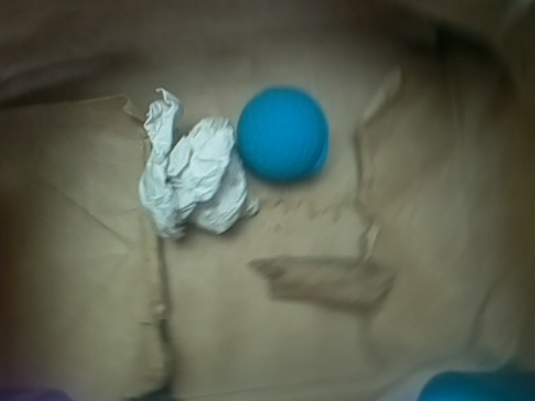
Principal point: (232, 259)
Please provide the camera-relative position of the wood chip as an (x, y, z) triple in inches, using the convention x right, y down, z forward. -> (1.7, 0.4, 8.1)
Tell me the x, y and z of the white paper wad as seen from the camera, in inches, with x right, y down, z forward. -> (-0.7, -1.2, 6.8)
Identify the blue ball and give its position relative to the camera as x, y, z in inches, using the axes x right, y down, z forward. -> (0.8, -2.0, 7.1)
